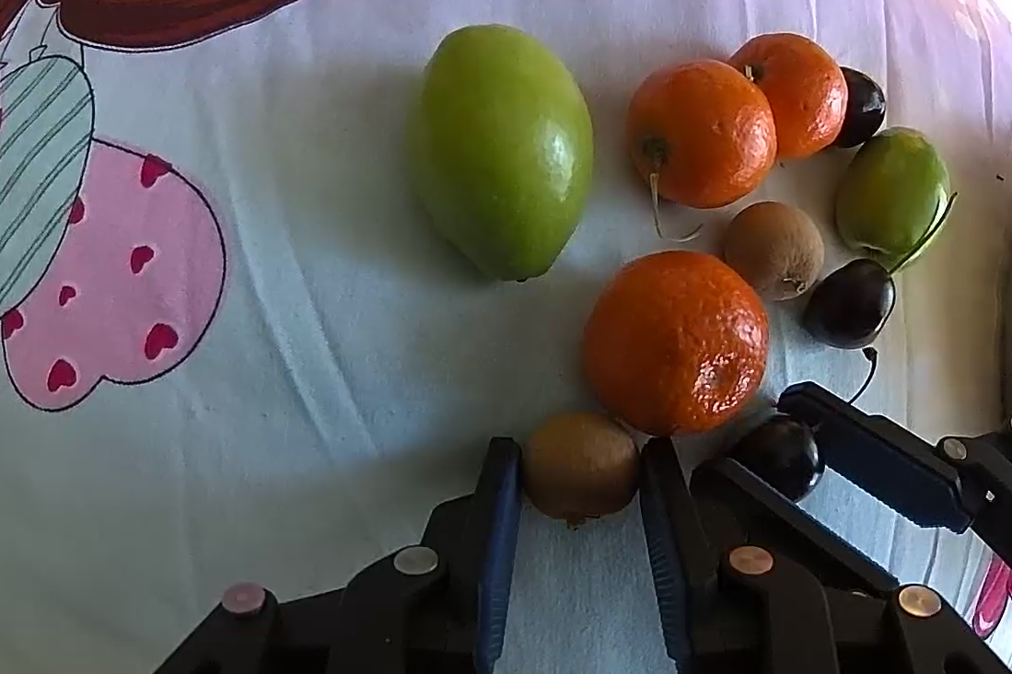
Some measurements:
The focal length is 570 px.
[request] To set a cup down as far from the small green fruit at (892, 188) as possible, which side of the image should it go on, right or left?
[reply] Left
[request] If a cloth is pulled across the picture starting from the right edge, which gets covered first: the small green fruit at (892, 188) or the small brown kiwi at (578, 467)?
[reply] The small green fruit
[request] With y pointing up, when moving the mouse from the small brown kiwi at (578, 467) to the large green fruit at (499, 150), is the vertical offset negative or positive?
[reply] Positive
